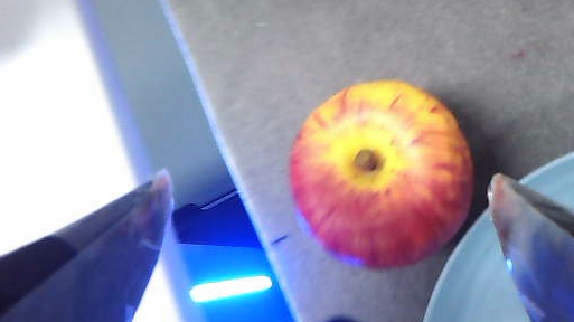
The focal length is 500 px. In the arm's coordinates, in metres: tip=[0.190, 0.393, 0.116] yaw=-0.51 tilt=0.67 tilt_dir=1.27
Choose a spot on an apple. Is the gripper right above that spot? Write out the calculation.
Apple: pixel (380, 171)
Going straight down, the gripper lands at: (352, 202)
Gap right in the image ≈ 0.010 m
Gap up in the image ≈ 0.010 m
Image right, in the arm's axes = (cos(yaw), sin(yaw)) = (cos(-0.51), sin(-0.51)) = (0.873, -0.488)
Image up, in the arm's axes = (-sin(yaw), cos(yaw)) = (0.488, 0.873)
Move = gap right · image right + gap up · image up = 0.010 · (0.873, -0.488) + 0.010 · (0.488, 0.873) = (0.014, 0.004) m
Target = tip + move = (0.190, 0.393) + (0.014, 0.004) = (0.204, 0.397) m
Length of the move = √(0.014² + 0.004²) = 0.015 m
Lined up (within 0.02 m)? 0.015 < 0.02, so yes
